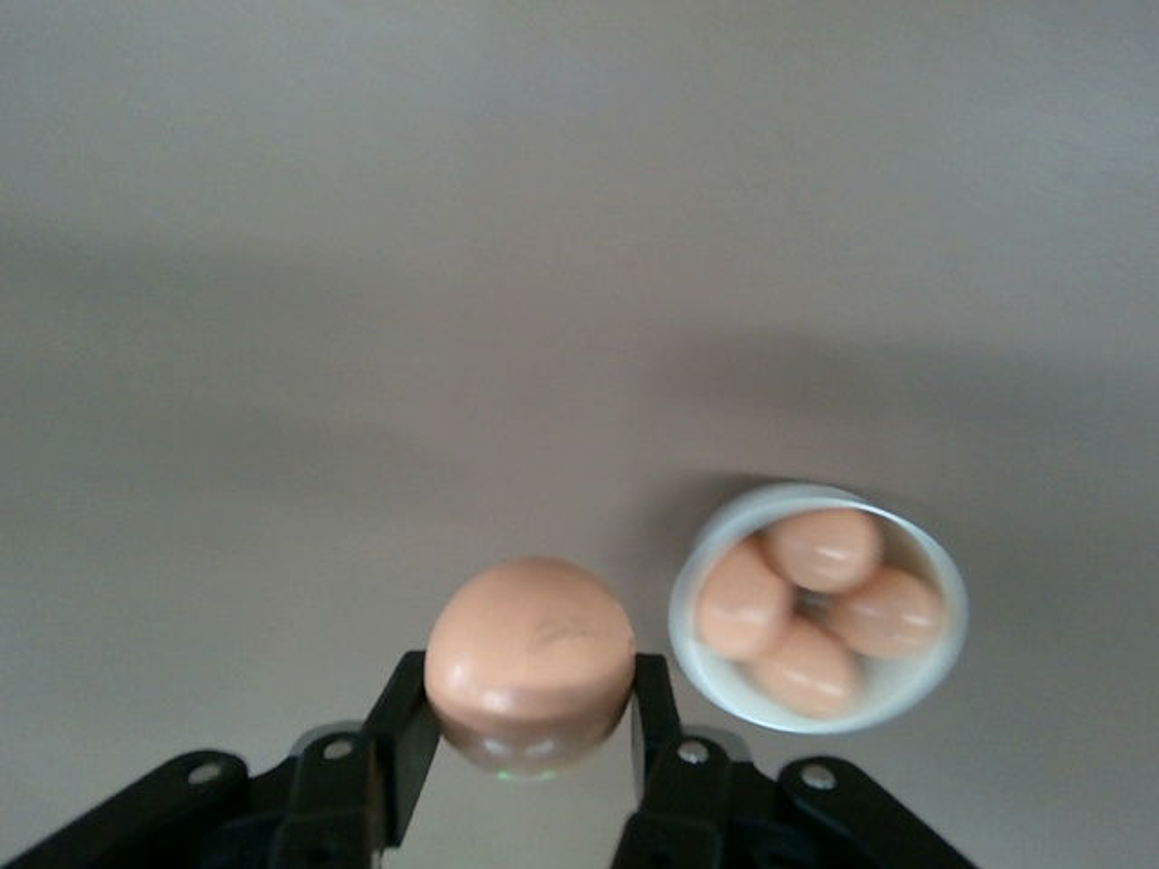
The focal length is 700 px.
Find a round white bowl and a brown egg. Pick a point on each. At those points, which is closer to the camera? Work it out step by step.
Round white bowl: at (685, 625), depth: about 33.2 cm
Brown egg: at (529, 661), depth: about 13.4 cm
Compare the depths: 13.4 < 33.2
Closer to the camera: brown egg
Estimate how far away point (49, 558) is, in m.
0.37
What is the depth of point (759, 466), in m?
0.33
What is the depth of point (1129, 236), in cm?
28.4
